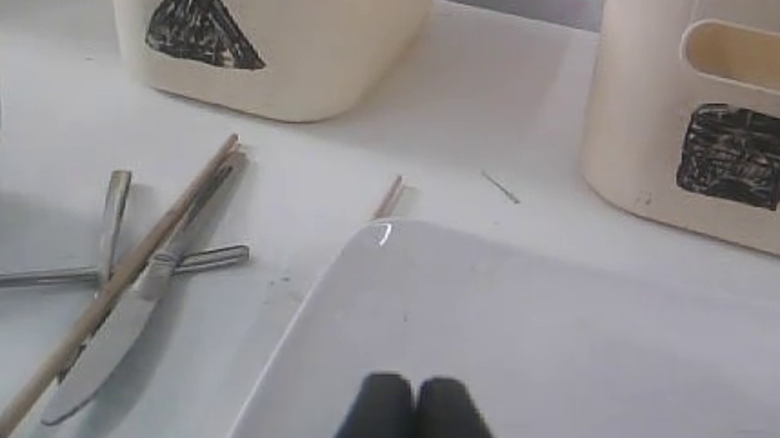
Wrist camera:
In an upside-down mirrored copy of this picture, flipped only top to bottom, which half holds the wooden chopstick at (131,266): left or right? left
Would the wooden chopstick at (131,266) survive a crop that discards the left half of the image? no
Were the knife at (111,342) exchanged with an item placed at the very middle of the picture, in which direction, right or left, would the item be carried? left
